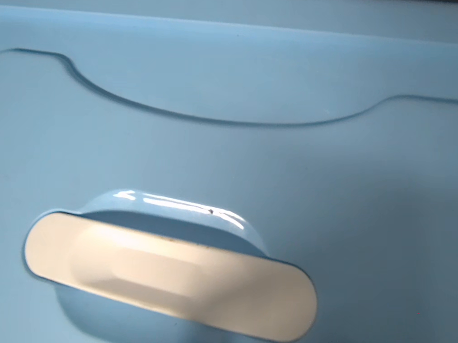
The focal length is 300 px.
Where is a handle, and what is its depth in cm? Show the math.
Location: (166, 274)
Endpoints: (27, 242), (316, 311)
Apparent size = √((316 - 27)² + (311 - 242)²) = 297 px
True size ≈ 11.3 cm
Distance from the camera = focal length × true size / apparent size = 300 × 11.3 / 297 = 11.4 cm
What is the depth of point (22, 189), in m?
0.13
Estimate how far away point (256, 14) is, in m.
0.13
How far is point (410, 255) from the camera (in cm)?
10.3
